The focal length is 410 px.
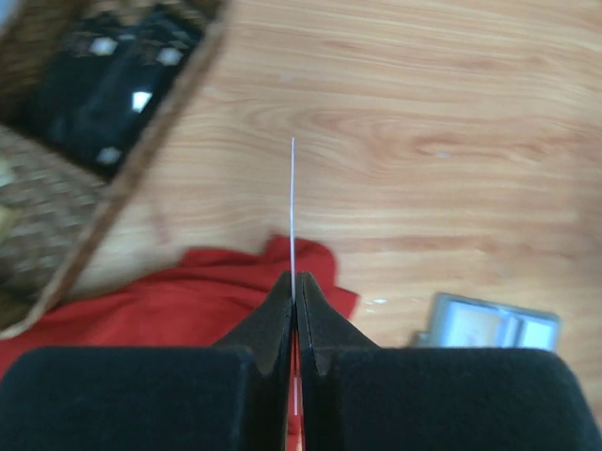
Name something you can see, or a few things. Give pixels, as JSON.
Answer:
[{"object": "dark wicker basket", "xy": [81, 236]}]

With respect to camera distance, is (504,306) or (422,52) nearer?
(422,52)

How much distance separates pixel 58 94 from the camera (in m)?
0.29

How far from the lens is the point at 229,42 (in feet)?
1.10

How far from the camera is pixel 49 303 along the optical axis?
0.25m

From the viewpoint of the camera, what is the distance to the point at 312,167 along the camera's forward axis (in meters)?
0.36

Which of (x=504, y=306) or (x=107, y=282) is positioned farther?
(x=504, y=306)

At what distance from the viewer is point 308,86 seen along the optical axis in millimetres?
354

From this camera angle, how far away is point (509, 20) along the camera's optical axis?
0.40 m

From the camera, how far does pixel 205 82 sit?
1.085 feet

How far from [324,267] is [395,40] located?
0.713 feet

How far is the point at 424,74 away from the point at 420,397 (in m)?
0.40

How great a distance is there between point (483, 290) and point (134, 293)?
33.3 cm

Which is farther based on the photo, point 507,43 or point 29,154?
point 507,43

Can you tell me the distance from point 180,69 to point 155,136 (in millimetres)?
69

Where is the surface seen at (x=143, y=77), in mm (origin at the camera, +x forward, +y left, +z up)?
(300, 117, 110)

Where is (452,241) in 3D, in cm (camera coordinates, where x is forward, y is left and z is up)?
(40.2, -15.0, -1.6)

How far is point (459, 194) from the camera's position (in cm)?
40.0
